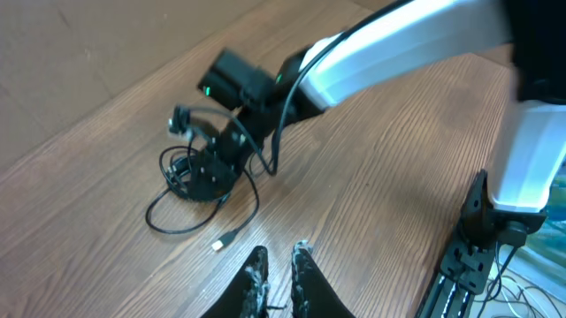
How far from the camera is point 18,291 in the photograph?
43.7 cm

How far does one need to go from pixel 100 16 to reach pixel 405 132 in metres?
0.673

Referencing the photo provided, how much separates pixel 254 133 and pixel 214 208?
19.2 cm

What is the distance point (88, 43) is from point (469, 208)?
2.595ft

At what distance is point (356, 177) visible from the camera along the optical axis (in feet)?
1.898

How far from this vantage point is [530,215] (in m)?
0.365

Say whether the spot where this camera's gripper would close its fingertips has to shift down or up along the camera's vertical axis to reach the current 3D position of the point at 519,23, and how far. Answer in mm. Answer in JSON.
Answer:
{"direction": "up", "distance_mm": 132}

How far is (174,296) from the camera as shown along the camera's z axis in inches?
17.51

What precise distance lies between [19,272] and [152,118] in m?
0.349

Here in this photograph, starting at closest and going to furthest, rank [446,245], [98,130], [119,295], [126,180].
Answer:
[119,295] → [446,245] → [126,180] → [98,130]

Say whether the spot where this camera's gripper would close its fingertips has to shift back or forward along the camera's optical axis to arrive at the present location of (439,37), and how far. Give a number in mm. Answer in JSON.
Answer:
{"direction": "forward", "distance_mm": 148}

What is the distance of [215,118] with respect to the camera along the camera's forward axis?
642mm

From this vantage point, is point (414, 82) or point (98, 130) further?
point (414, 82)

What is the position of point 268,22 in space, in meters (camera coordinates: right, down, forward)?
(-0.047, -0.409, 0.855)

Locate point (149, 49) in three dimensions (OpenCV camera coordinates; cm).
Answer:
(-31.9, -25.9, 67.4)

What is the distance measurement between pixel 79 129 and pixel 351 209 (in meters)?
0.589

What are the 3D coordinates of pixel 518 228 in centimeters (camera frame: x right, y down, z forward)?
(31.1, 9.1, 37.6)

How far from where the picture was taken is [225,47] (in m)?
0.780

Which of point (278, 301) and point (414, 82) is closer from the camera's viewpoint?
point (278, 301)

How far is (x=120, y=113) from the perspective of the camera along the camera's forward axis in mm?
637

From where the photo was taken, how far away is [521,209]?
36.1cm

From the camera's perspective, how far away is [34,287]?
0.441m

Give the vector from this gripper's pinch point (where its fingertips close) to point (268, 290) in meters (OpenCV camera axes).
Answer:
(-0.024, 0.175, 0.361)

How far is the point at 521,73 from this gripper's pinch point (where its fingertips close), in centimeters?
25.9

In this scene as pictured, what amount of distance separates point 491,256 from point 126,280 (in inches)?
23.45

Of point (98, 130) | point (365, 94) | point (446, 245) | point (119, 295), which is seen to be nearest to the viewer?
point (119, 295)

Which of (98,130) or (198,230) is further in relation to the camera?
(98,130)
